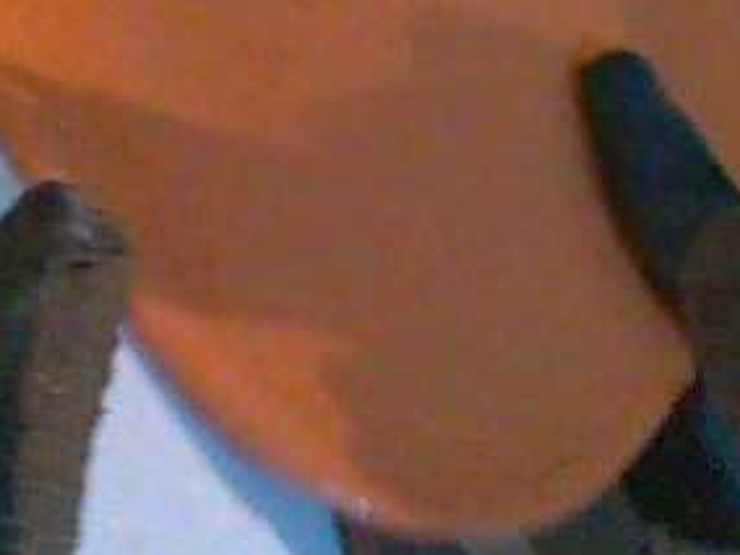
(1) Need depth of the surface at (496, 63) from the camera. Give it in mm. Roughly is fine. Just the number.
Solution: 206
(2) Identify the one closer to the camera: the surface at (657, 74) or the surface at (274, 392).
Solution: surface at (274, 392)
(3) Compare the depth of the surface at (230, 71) and the surface at (462, 272); which is closer to the camera?
Solution: surface at (230, 71)
